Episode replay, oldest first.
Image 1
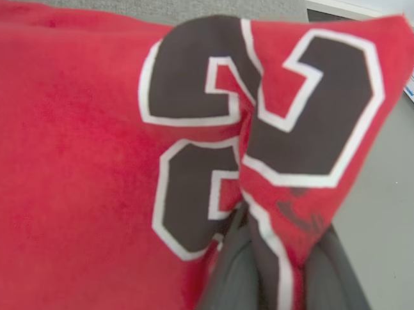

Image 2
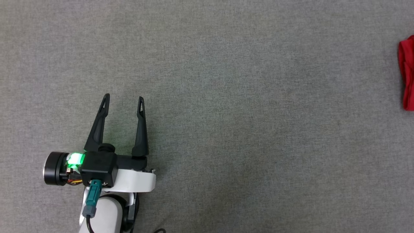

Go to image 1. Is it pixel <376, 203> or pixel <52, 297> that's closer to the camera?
From the camera's viewpoint, the closer of pixel <376, 203> and pixel <52, 297> is pixel <52, 297>.
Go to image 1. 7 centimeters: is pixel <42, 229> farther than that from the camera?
yes
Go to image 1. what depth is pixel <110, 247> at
Seen from the camera, pixel <110, 247> lies at a depth of 13.4 centimeters.
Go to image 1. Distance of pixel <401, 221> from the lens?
Seen from the camera, pixel <401, 221> lies at a depth of 56.6 centimeters.
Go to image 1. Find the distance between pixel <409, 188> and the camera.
The distance between the lens and pixel <409, 188> is 58.7 centimeters.
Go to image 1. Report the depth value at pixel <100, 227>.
The estimated depth of pixel <100, 227> from the camera is 13.5 centimeters.
